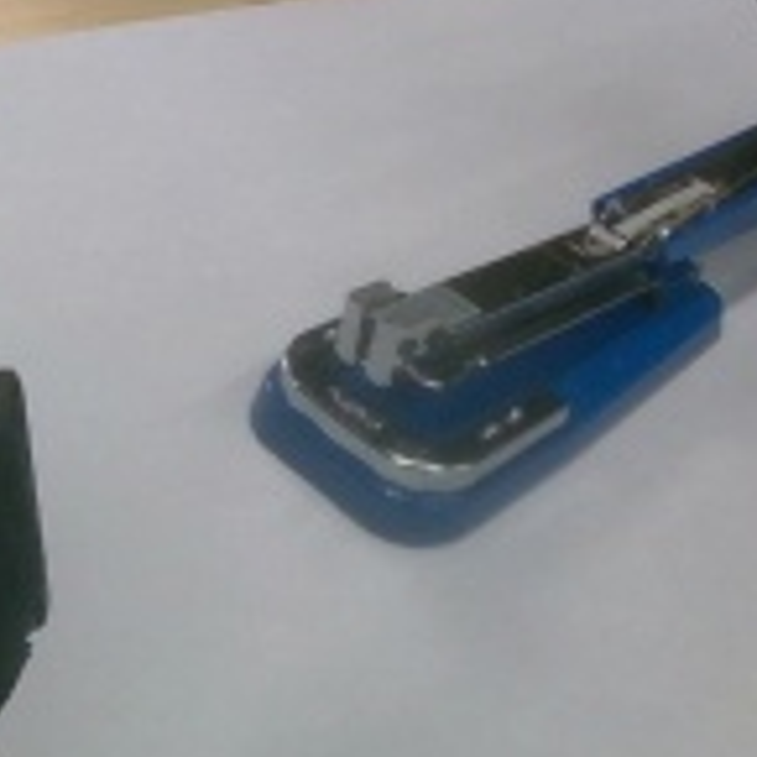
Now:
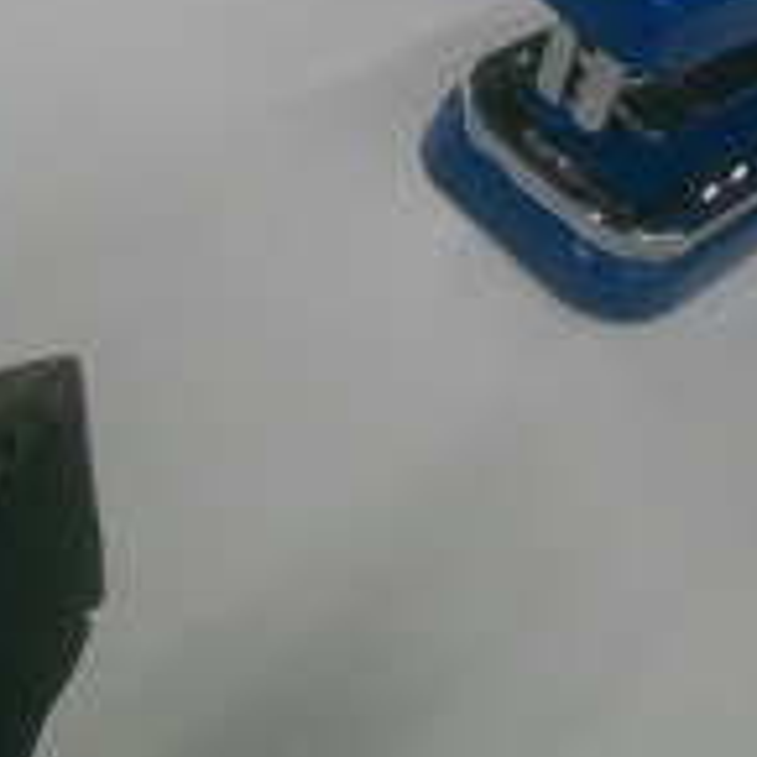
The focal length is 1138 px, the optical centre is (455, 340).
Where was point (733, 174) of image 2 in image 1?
[510, 416]
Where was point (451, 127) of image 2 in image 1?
[272, 395]
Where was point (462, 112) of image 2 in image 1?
[281, 381]
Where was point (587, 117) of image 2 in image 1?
[377, 374]
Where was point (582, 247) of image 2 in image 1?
[384, 485]
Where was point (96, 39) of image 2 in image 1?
out of view
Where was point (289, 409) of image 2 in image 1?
[129, 635]
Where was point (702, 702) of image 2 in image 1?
out of view
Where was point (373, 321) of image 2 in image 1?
[205, 557]
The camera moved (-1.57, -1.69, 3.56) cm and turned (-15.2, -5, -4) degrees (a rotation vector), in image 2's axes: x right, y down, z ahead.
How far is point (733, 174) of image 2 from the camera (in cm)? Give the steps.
Match in image 1: (510, 416)
Lens distortion: small
Corrected for the turn = (510, 416) rotated by (15.2, 5, 4) degrees = (618, 118)
Shift in x = 618 - 733 = -115 px
Pixels from centre = 618 - 455 = 163 px
Depth = (focal length * move right - pixels from centre * move ahead) / shift = (1138 * (-1.57) - 163 * 3.56) / (-115) = (-1786.66 - 580.28) / (-115) = -2366.94 / (-115) = 20.6 cm
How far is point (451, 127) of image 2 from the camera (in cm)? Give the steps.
Match in image 1: (272, 395)
Lens distortion: small
Corrected for the turn = (272, 395) rotated by (15.2, 5, 4) degrees = (377, 80)
Shift in x = 377 - 451 = -74 px
Pixels from centre = 377 - 455 = -78 px
Depth = (focal length * move right - pixels from centre * move ahead) / shift = (1138 * (-1.57) - (-78) * 3.56) / (-74) = (-1786.66 - (-277.68)) / (-74) = -1508.98 / (-74) = 20.4 cm
